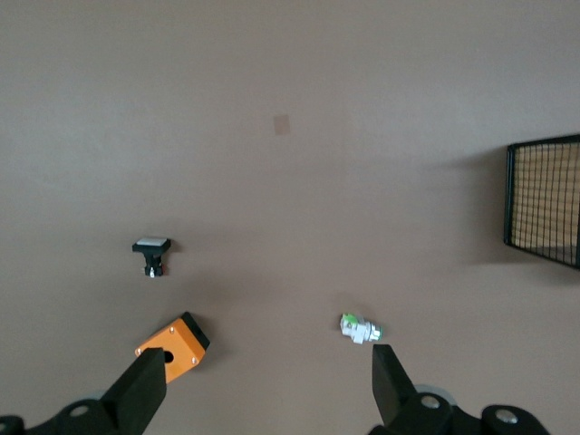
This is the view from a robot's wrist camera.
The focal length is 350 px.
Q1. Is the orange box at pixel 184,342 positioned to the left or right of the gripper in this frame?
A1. The answer is left.

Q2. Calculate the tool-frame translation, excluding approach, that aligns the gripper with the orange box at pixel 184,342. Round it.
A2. Move 16 cm to the left and 15 cm down.

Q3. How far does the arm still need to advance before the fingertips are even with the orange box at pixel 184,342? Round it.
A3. Approximately 36 cm.

